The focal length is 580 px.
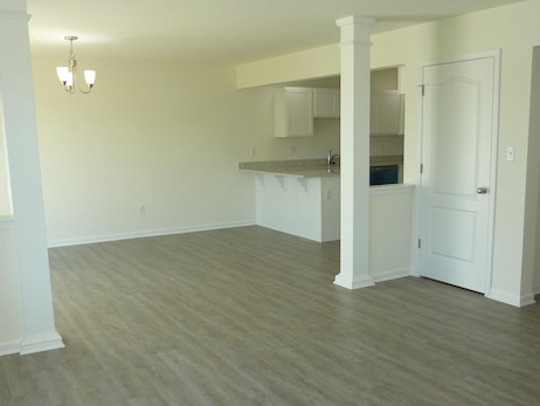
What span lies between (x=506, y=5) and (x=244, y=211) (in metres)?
5.21

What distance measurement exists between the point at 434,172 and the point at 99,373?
3.45 metres

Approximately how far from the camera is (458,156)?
16.7 ft

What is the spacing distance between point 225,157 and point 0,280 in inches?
199

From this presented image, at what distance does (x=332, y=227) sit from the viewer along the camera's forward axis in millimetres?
7584

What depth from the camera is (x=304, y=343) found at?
397 cm

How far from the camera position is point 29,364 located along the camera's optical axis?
377 cm

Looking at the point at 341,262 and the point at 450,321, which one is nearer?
the point at 450,321

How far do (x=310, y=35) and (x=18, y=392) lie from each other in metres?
4.27

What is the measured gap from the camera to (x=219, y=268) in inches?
246

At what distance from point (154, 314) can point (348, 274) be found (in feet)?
5.94

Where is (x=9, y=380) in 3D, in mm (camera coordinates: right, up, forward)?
(-1565, -1074, 3529)

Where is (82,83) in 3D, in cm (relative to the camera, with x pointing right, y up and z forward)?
(-241, 153, 768)

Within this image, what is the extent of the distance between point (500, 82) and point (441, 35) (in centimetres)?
82

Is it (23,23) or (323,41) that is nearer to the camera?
(23,23)

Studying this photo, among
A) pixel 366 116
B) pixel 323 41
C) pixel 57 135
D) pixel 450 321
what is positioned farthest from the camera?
pixel 57 135

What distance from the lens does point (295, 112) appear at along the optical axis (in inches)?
343

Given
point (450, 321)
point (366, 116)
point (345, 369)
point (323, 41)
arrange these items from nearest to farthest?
point (345, 369)
point (450, 321)
point (366, 116)
point (323, 41)

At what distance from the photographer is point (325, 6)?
459 cm

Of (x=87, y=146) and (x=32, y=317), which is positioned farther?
(x=87, y=146)

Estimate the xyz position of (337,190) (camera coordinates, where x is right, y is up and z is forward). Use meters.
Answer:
(0.89, 0.17, 7.57)

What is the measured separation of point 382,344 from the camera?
390 cm

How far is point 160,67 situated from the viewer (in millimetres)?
8099
